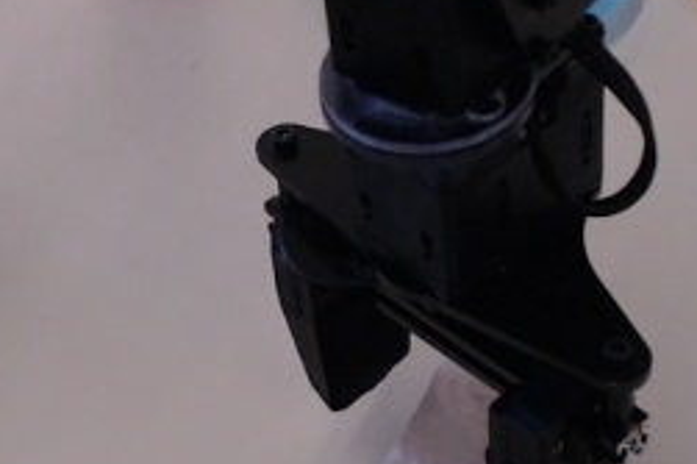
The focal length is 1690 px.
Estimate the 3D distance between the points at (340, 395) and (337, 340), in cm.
1.9
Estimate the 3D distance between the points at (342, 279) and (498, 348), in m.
0.04
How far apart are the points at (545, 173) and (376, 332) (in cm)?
8.0
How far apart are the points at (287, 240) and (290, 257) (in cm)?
0.4
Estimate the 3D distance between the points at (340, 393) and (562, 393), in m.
0.08
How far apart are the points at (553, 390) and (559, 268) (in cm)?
2.4
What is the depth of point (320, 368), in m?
0.39
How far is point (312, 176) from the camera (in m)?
0.36
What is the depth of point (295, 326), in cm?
38.3
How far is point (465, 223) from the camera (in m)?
0.32
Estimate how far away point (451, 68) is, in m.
0.29
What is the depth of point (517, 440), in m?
0.33
